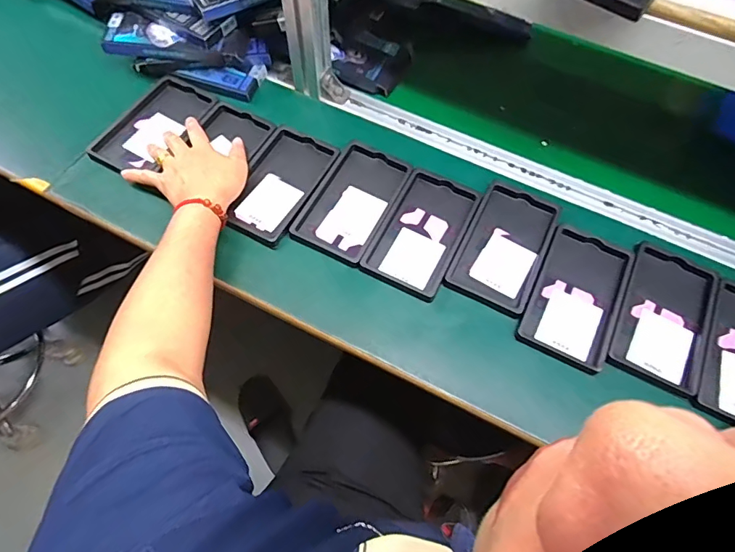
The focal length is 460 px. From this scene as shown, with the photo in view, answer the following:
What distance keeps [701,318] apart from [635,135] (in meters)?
0.353

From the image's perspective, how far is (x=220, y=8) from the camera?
58.2cm

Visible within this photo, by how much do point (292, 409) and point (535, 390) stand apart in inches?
30.64

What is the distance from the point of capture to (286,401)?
115.3 cm

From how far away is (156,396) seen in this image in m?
0.315

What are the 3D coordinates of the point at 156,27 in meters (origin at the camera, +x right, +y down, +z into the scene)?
(-0.285, -0.336, 0.620)

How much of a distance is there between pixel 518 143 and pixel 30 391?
1.209 meters

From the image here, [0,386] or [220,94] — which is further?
[0,386]

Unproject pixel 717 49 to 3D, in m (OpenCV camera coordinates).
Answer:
(0.312, -0.202, 0.412)

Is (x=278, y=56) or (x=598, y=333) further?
(x=278, y=56)

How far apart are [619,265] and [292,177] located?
406mm

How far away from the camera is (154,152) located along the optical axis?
0.582 metres

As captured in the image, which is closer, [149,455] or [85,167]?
[149,455]

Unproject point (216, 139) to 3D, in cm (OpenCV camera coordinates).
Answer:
(-19.9, -18.1, 60.7)

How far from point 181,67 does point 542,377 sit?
1.999 feet

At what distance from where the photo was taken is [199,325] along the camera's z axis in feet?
1.440

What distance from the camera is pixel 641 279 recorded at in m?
0.530

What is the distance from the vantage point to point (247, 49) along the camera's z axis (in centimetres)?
65.1

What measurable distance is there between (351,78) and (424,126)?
0.125m

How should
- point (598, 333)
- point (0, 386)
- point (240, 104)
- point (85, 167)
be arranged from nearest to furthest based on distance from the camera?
point (598, 333)
point (85, 167)
point (240, 104)
point (0, 386)

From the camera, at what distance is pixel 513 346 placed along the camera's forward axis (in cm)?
50.6

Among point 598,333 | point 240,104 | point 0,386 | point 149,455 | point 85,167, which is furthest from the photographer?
point 0,386

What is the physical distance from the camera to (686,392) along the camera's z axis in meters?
0.470
